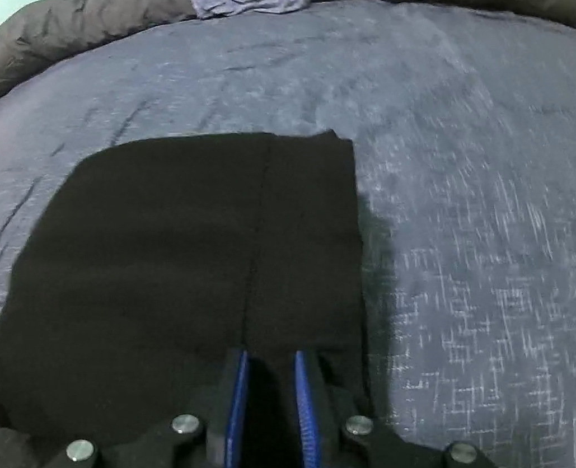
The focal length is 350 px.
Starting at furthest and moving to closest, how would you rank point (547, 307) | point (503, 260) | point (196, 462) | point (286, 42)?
point (286, 42) > point (503, 260) > point (547, 307) > point (196, 462)

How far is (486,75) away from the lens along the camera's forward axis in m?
0.346

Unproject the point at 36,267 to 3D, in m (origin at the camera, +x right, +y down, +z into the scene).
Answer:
(-0.151, 0.016, 0.164)

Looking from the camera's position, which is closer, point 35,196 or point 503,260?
point 503,260

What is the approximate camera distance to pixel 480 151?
251 millimetres

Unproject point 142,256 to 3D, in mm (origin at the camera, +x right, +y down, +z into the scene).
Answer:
(-70, 10, 154)

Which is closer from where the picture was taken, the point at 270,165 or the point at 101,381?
the point at 101,381

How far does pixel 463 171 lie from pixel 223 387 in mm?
236

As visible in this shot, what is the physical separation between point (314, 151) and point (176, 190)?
0.250 ft

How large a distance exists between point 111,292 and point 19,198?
0.998 feet

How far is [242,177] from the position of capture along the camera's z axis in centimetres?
17.2

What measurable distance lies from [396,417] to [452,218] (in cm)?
13.5

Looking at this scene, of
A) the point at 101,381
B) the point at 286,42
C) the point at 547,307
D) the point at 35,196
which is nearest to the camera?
the point at 101,381

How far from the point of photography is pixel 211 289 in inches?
5.42

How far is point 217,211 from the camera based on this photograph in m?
0.160

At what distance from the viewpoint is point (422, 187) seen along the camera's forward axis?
0.767 feet

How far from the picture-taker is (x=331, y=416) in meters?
0.080

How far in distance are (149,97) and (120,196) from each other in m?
0.294

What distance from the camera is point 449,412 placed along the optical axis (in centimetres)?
13.3

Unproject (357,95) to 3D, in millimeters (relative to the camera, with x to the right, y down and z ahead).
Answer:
(73, -145, 331)

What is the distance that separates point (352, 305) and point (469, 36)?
0.557 meters

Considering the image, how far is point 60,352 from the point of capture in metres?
0.132

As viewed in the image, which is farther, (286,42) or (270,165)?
(286,42)
